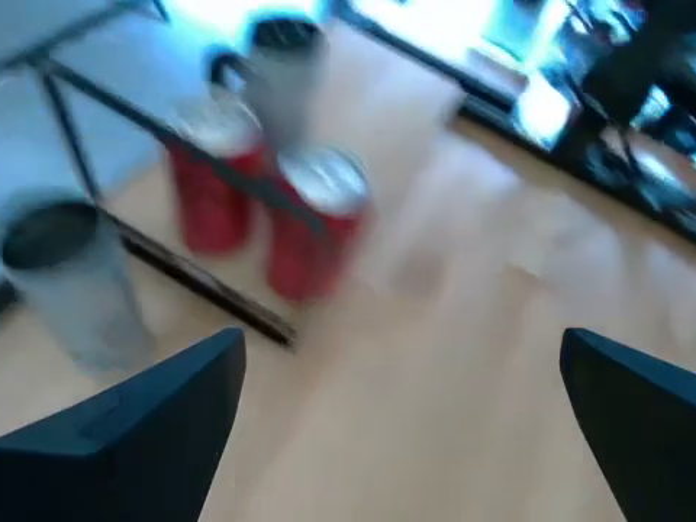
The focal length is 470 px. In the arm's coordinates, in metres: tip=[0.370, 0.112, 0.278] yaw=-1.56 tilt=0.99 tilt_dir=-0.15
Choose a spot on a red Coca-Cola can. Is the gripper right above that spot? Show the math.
Red Coca-Cola can: at (324, 180)
Where the gripper would land: (278, 517)
Error right in the image ~ -0.004 m
Error up in the image ~ 0.164 m
Image right, in the arm's axes = (cos(yaw), sin(yaw)) = (cos(-1.56), sin(-1.56)) = (0.011, -1.000)
Image up, in the arm's axes = (-sin(yaw), cos(yaw)) = (1.000, 0.011)
Move = error right * image right + error up * image up = -0.004 * (0.011, -1.000) + 0.164 * (1.000, 0.011) = (0.164, 0.006) m
New position = tip + move = (0.370, 0.112) + (0.164, 0.006) = (0.534, 0.118) m
Distance to move = sqrt(0.164**2 + 0.006**2) = 0.164 m
Lined up (within 0.02 m)? 0.164 >= 0.02, so no
